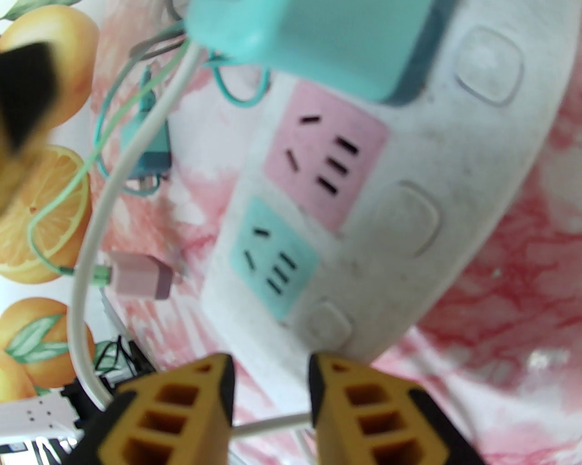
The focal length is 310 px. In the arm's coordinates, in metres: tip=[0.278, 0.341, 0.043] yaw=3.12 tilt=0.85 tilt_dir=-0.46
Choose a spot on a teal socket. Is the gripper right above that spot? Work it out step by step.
Teal socket: at (272, 263)
Where the gripper would land: (303, 357)
Error right in the image ≈ -0.014 m
Error up in the image ≈ 0.032 m
Image right, in the arm's axes = (cos(yaw), sin(yaw)) = (cos(3.12), sin(3.12)) = (-1.000, 0.022)
Image up, in the arm's axes = (-sin(yaw), cos(yaw)) = (-0.022, -1.000)
Move = error right × image right + error up × image up = -0.014 × (-1.000, 0.022) + 0.032 × (-0.022, -1.000) = (0.013, -0.032) m
Goal = tip + move = (0.278, 0.341) + (0.013, -0.032) = (0.291, 0.309) m
Distance to move = √(0.013² + (-0.032)²) = 0.035 m
Lined up (within 0.02 m)? 0.035 ≥ 0.02, so no
